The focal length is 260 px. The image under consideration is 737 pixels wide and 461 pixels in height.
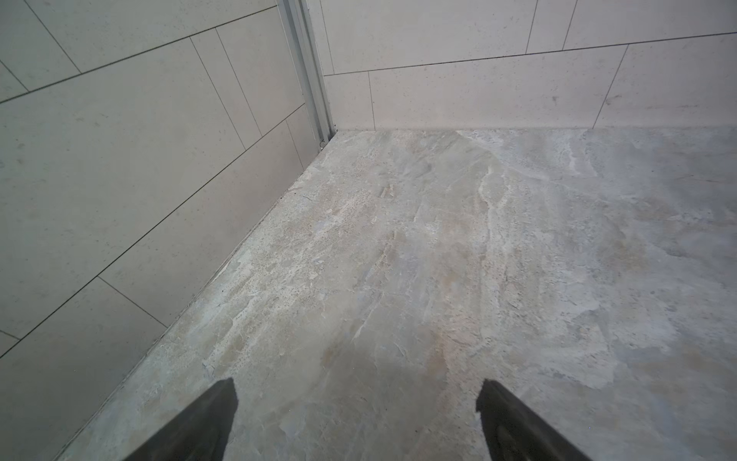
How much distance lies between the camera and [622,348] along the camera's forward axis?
15.8 cm

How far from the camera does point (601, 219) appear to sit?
22.4 centimetres

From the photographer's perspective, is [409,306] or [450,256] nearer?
[409,306]

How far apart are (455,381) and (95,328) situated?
31.0 centimetres

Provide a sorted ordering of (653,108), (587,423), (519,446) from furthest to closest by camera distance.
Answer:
(653,108) → (587,423) → (519,446)

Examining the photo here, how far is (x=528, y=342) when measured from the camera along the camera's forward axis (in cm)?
17.0

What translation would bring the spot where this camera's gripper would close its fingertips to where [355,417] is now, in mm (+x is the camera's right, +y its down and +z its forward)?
(0, 49, 66)

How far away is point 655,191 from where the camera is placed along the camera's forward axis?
234 mm

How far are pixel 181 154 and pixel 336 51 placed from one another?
0.278 metres

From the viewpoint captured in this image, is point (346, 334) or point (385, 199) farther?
point (385, 199)

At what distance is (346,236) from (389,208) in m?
0.059

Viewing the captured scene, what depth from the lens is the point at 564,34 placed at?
11.82 inches

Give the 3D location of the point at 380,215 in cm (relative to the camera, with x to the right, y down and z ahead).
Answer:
(2.6, -3.0, 28.1)

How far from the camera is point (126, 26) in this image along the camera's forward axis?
0.230 meters

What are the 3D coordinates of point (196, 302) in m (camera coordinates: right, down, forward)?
(-0.154, 0.051, 0.249)

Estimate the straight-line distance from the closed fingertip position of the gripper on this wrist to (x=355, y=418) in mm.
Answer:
82

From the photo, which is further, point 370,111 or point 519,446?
point 370,111

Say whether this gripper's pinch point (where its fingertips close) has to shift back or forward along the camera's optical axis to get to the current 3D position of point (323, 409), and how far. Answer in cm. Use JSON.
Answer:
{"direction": "forward", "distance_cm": 7.2}

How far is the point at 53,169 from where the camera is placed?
7.94 inches

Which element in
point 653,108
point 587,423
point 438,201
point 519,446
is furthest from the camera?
point 653,108

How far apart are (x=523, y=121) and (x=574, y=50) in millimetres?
83

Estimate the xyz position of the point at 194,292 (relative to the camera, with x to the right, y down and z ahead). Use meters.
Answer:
(-0.197, 0.054, 0.314)

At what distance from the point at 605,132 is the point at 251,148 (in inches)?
17.69

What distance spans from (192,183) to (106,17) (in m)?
0.141

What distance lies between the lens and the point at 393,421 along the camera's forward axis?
0.155 meters

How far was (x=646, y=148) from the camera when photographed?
27.3 cm

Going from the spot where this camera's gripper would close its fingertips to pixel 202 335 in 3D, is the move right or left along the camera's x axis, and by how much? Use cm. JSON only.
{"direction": "left", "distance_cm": 13.1}
